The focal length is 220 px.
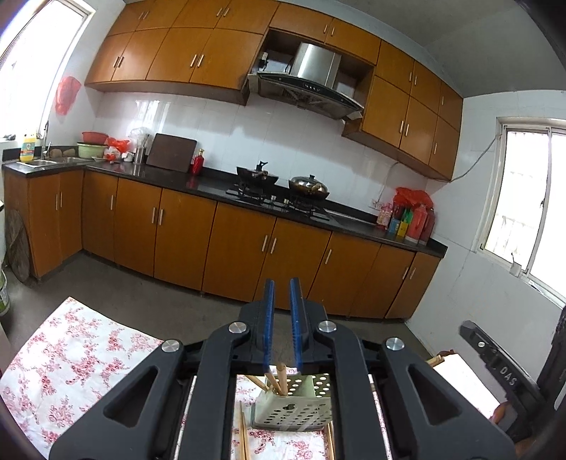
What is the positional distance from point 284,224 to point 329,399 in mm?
1166

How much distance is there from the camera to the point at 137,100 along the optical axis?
145.3 cm

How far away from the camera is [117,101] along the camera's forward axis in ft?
4.631

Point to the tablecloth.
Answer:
(71, 372)

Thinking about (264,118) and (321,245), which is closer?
(321,245)

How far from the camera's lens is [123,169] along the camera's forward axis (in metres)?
1.228

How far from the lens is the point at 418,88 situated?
52.28 inches

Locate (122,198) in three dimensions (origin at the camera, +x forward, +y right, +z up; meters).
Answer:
(1.169, -1.073, 0.209)

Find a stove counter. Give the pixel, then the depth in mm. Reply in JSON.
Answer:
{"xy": [279, 203], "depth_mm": 1458}

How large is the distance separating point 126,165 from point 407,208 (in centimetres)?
249.8

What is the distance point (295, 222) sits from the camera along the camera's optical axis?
1.350m

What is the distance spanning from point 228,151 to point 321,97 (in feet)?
2.839

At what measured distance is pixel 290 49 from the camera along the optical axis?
4.539 feet

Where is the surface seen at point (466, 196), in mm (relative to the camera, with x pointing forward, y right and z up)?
(1407, 1630, 298)

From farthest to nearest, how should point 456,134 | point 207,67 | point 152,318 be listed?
point 456,134 → point 207,67 → point 152,318

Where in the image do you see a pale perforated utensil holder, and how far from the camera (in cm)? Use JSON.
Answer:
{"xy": [294, 407], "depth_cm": 21.3}

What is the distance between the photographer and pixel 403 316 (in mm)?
1724

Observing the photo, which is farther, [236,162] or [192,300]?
[236,162]

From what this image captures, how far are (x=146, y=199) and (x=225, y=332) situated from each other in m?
1.429

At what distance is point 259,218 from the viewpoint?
4.327ft
